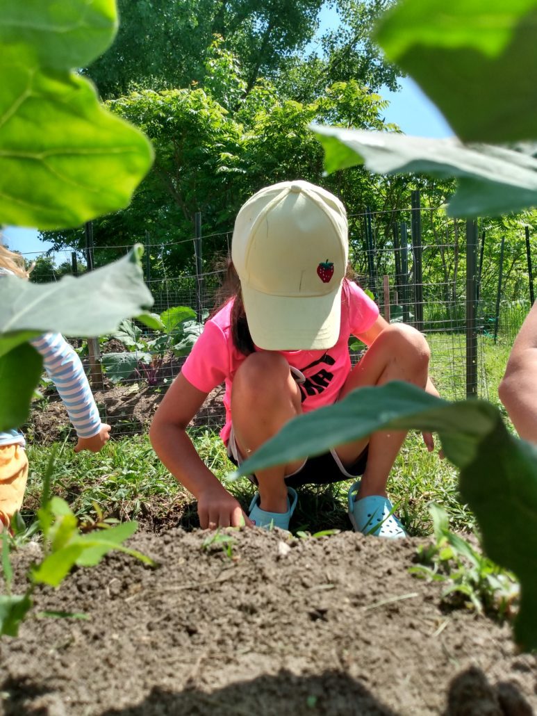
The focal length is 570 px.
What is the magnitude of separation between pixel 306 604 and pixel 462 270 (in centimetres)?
1087

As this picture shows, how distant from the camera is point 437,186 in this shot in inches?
386

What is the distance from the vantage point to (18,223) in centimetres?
52

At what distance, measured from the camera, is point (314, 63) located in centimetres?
1548

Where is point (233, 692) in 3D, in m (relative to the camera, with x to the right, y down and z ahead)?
(-0.04, 0.35, 0.60)

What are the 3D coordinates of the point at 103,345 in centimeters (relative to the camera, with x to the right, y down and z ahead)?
(-148, -11, 507)

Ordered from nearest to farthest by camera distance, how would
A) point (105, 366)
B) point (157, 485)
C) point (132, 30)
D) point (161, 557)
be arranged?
point (161, 557) → point (157, 485) → point (105, 366) → point (132, 30)

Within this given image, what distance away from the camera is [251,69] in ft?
51.4

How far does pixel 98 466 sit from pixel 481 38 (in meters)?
2.30

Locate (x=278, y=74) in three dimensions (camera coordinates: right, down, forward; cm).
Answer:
(29, -792, 1584)

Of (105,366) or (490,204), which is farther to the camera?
(105,366)

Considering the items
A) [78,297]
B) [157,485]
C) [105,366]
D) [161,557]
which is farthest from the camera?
[105,366]

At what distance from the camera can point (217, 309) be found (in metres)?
2.40

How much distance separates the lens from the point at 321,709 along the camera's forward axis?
562 millimetres

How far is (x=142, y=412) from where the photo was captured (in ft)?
11.1

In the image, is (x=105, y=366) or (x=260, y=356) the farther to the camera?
(x=105, y=366)

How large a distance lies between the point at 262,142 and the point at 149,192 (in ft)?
10.7

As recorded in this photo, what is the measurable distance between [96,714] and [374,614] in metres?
0.35

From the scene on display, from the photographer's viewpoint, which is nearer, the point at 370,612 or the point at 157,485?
the point at 370,612

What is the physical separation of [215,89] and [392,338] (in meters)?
12.4

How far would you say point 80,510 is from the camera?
6.47 feet

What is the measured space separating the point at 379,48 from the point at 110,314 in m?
0.24

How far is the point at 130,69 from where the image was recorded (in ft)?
46.4
